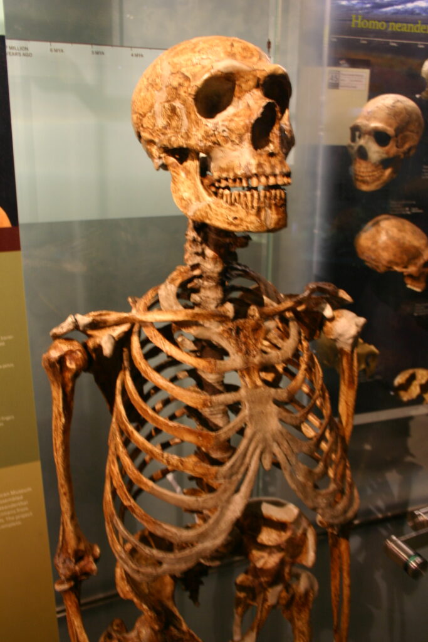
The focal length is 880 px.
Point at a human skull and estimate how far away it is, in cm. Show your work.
Position in the image: (218, 130)
Edges: (185, 42), (257, 231)
Size in the image = √((257 - 185)² + (231 - 42)²) = 202 px
Real size ≈ 21.2 cm
Depth = focal length · real size / size in the image = 880 · 21.2 / 202 = 92.4 cm
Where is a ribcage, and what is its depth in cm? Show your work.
Position in the image: (215, 431)
Edges: (133, 574), (287, 313)
Size in the image = √((287 - 133)² + (574 - 313)²) = 303 px
Real size ≈ 33.9 cm
Depth = focal length · real size / size in the image = 880 · 33.9 / 303 = 98.5 cm
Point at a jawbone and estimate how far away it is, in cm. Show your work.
Position in the image: (229, 203)
Edges: (172, 185), (286, 218)
Size in the image = √((286 - 172)² + (218 - 185)²) = 119 px
Real size ≈ 12.5 cm
Depth = focal length · real size / size in the image = 880 · 12.5 / 119 = 92.4 cm
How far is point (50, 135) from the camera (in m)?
1.192
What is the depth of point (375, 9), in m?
1.383
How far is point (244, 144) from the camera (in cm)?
91.2
